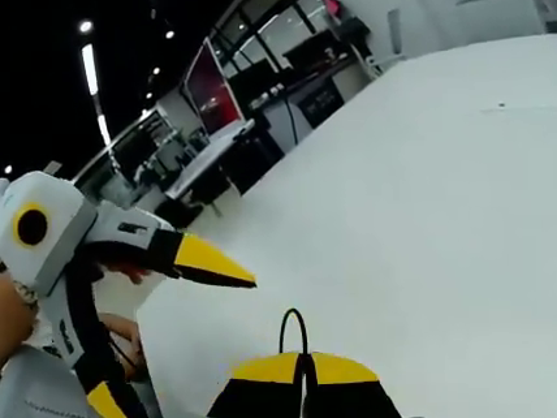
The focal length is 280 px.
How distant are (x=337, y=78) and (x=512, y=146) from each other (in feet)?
7.15

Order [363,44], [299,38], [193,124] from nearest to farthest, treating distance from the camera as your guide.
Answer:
[363,44] < [299,38] < [193,124]

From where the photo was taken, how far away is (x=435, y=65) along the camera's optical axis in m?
0.62

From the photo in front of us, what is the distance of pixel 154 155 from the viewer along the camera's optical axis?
11.594ft

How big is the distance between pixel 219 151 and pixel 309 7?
3298 mm

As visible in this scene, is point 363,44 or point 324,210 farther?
point 363,44

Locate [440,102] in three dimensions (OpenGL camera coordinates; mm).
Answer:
(292, 200, -413)

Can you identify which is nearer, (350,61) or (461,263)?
(461,263)

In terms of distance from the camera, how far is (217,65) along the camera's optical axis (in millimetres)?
572

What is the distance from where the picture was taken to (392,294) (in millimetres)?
197

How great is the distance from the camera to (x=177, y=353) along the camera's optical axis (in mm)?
298

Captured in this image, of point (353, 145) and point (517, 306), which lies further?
point (353, 145)

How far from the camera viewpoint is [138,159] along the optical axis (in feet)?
11.18

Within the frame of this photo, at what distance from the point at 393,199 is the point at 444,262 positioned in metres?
0.12

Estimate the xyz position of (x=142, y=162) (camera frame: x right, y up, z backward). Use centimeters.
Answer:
(-189.0, 64.7, -344.2)

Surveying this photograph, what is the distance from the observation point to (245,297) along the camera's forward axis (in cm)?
31.1

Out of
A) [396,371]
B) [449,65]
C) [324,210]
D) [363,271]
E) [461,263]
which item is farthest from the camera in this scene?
[449,65]

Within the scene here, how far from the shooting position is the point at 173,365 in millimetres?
283

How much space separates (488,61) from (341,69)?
6.147ft

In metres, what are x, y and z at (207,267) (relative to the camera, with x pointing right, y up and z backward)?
(-0.039, -0.031, -0.144)

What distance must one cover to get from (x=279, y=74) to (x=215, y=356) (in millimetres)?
2771

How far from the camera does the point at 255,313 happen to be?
11.00 inches

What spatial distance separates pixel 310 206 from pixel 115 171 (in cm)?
555.6
